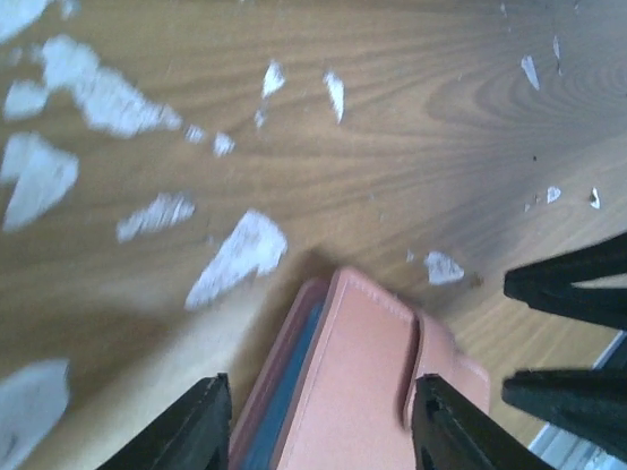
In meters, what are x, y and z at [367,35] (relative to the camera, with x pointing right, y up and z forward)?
(0.018, 0.067, 0.150)

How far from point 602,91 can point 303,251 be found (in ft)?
0.869

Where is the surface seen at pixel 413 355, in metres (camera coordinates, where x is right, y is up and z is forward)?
(0.034, -0.041, 0.149)

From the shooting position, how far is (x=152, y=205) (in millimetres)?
108

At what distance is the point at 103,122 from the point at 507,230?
189mm

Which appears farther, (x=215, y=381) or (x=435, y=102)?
(x=435, y=102)

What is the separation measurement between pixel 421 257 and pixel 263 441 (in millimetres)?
94

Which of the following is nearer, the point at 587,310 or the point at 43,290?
the point at 43,290

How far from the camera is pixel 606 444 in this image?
14.0 centimetres

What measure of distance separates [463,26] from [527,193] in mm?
95

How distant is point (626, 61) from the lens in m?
0.315

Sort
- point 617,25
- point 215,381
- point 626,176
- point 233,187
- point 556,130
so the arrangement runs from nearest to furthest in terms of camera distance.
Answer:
1. point 215,381
2. point 233,187
3. point 556,130
4. point 617,25
5. point 626,176

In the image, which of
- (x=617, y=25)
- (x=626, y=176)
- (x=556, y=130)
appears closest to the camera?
(x=556, y=130)

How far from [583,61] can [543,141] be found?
2.79 inches

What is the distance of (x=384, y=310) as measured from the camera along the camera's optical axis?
142 millimetres

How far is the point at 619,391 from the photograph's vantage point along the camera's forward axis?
4.83 inches

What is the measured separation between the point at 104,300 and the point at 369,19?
0.120m

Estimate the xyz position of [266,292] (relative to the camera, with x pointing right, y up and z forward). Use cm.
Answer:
(-1.4, -1.7, 13.1)

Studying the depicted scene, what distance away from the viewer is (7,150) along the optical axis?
0.089 meters

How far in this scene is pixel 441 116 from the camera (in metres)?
0.179

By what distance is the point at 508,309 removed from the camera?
0.227m

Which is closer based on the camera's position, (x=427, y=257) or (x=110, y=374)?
(x=110, y=374)

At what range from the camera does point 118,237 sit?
0.103 meters
